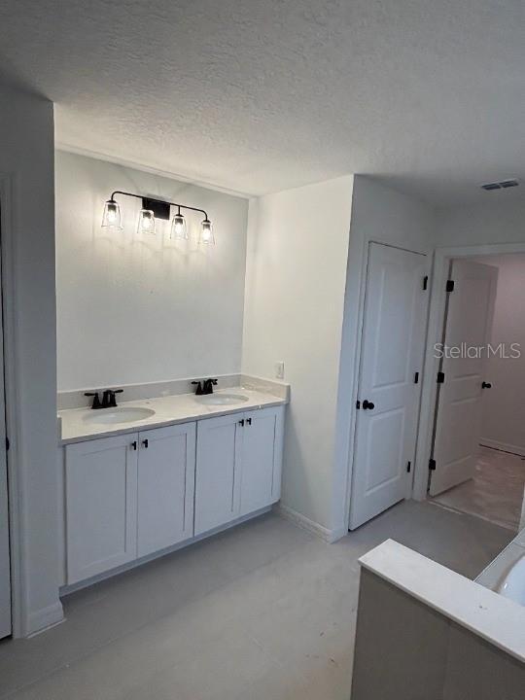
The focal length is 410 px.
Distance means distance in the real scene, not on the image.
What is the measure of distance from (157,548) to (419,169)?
2.69 m

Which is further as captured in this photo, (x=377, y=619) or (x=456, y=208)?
(x=456, y=208)

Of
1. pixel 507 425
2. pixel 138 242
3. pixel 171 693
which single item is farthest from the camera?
pixel 507 425

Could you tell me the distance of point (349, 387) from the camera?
2.77m

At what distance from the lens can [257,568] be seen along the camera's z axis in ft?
8.16

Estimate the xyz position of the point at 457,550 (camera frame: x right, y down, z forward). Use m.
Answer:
(1.29, 1.33, 2.74)

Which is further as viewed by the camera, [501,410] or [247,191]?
[501,410]

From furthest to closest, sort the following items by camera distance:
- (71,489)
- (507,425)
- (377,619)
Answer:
(507,425), (71,489), (377,619)

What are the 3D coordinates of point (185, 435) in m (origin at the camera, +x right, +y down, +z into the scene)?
(-0.46, 0.51, 2.45)

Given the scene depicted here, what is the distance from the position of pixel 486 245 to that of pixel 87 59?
2.77m

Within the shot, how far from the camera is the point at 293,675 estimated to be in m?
1.77

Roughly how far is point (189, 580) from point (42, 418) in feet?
4.13

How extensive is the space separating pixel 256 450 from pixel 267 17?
2373mm

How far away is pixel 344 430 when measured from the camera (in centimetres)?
279

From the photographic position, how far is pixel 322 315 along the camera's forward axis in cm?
275

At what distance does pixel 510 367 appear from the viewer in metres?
4.77

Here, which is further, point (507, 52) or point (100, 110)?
point (100, 110)

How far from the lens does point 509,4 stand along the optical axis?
107 centimetres

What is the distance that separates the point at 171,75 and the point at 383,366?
7.28ft

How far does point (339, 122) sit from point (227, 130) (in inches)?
20.9

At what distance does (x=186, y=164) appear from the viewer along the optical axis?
2.53 meters

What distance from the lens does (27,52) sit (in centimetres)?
141

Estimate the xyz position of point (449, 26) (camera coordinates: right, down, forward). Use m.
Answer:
(0.53, -0.92, 1.18)
